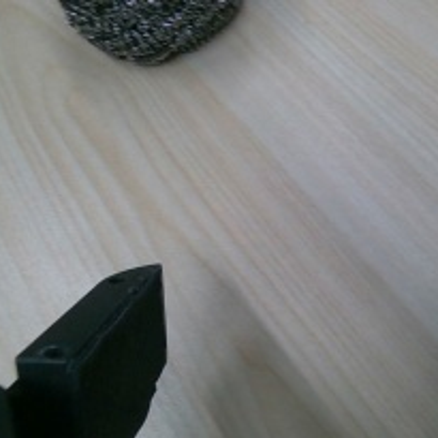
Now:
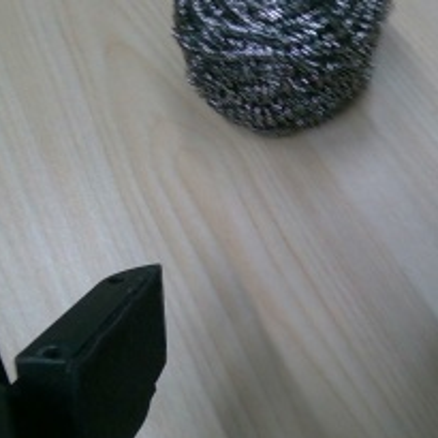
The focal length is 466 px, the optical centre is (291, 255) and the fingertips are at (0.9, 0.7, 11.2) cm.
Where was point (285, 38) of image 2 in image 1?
out of view
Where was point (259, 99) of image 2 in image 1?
[123, 20]
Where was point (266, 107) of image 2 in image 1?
[133, 30]
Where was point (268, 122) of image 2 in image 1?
[144, 49]
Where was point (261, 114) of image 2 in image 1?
[132, 38]
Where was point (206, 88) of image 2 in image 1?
[79, 22]
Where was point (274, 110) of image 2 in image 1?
[142, 31]
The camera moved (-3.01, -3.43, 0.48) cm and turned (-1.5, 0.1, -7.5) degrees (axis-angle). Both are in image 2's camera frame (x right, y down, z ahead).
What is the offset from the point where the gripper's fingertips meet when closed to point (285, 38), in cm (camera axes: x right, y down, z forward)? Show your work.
In image 1: out of view, so can't triangulate
Estimated depth ≈ 11.1 cm
Right of the camera = (x - centre x) * depth / focal length = (285 - 291) * 11.1 / 466 = -0.1 cm
Down from the camera = (y - centre y) * depth / focal length = (38 - 255) * 11.1 / 466 = -5.2 cm
Offset = (right, down, depth) - fingertips = (-0.1, -5.2, 11.1) - (0.9, 0.7, 11.2) = (-1.0, -5.9, -0.1) cm
Between the fingers? no
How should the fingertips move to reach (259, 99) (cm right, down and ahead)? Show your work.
In image 1: (123, 20)
Lens distortion: small
Without the rotation = (123, 20) rotated by (1.5, -0.1, 7.5) degrees = (153, -16)
Disparity in y = -16 - 99 = -115 px
Pixels from centre = -16 - 255 = -271 px
Depth = (focal length * move down - pixels from centre * move ahead) / disparity = (466 * (-3.43) - (-271) * 0.48) / (-115) = (-1598.38 - (-130.08)) / (-115) = -1468.3 / (-115) = 12.8 cm
Right of the camera = (x - centre x) * depth / focal length = (259 - 291) * 12.8 / 466 = -0.9 cm
Down from the camera = (y - centre y) * depth / focal length = (99 - 255) * 12.8 / 466 = -4.3 cm
Offset = (right, down, depth) - fingertips = (-0.9, -4.3, 12.8) - (0.9, 0.7, 11.2) = (-1.8, -5.0, 1.6) cm
Between the fingers? no
